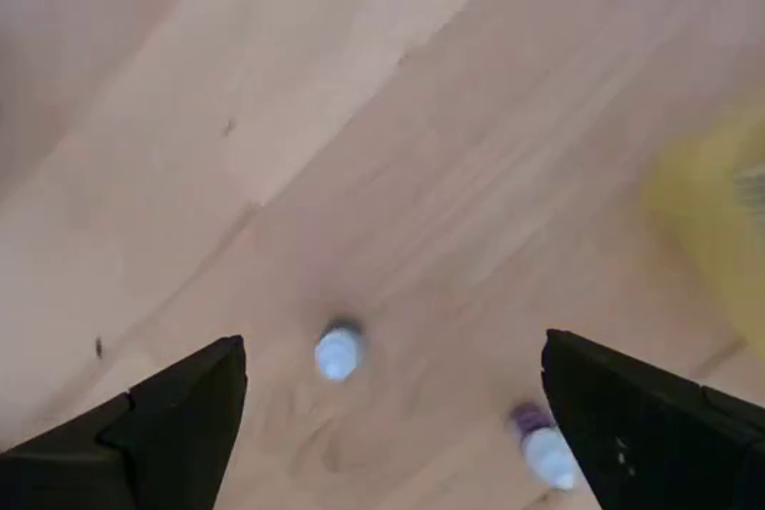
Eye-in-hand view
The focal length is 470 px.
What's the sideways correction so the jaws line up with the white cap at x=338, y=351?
Left 1.4 centimeters.
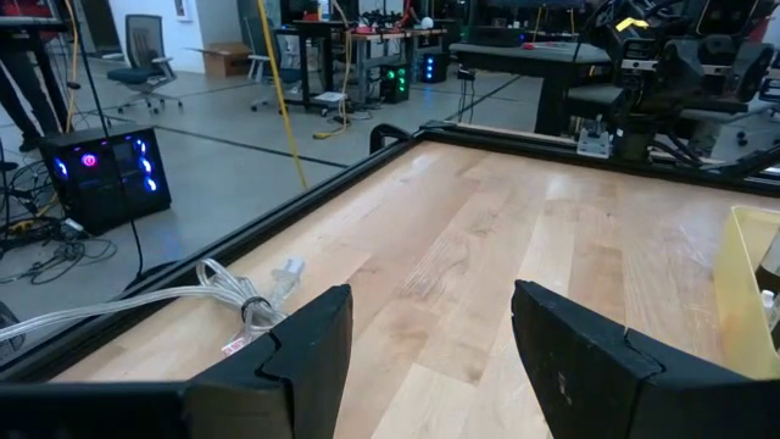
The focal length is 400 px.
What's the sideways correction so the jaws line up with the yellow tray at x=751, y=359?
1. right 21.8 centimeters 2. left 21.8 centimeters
1.
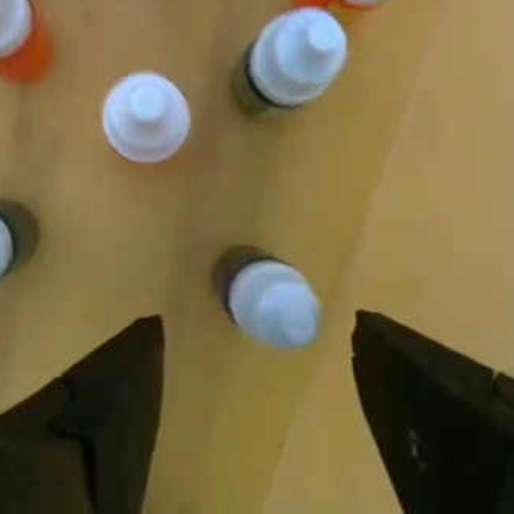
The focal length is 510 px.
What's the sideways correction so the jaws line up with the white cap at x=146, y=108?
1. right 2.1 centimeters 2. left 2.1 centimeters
2.
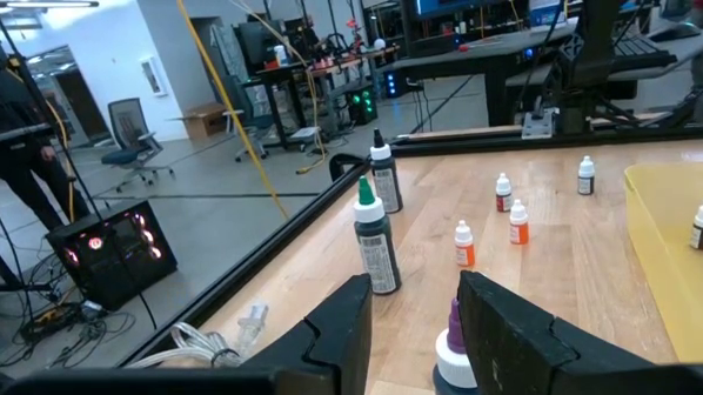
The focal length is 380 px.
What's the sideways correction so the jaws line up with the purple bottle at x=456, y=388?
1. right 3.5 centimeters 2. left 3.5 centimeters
1.
